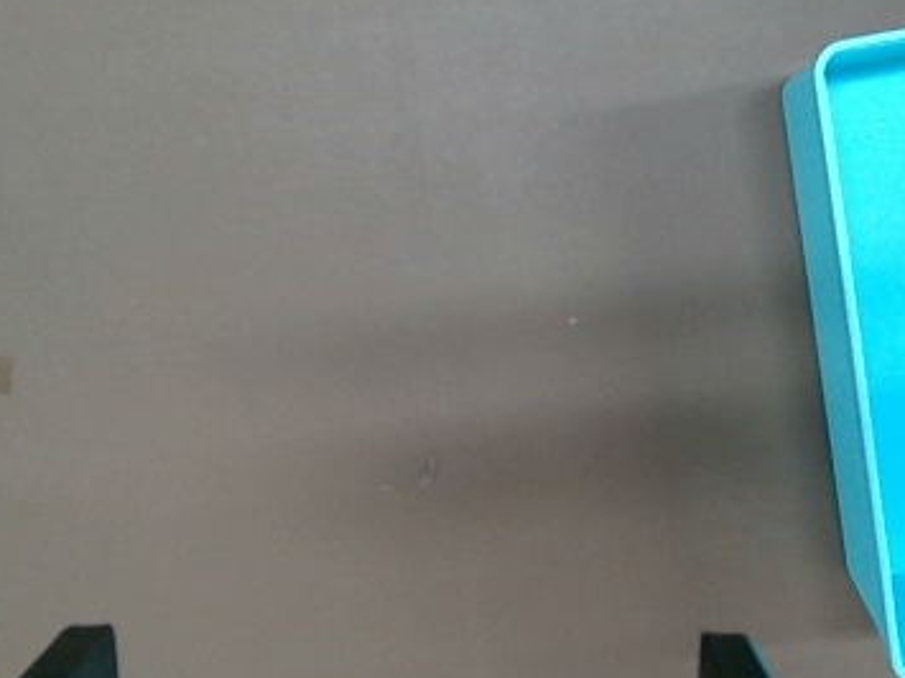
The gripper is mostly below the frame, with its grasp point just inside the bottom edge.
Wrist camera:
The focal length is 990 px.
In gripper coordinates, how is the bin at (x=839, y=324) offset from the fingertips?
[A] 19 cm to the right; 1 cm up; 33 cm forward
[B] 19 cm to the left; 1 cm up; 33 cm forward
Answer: [A]
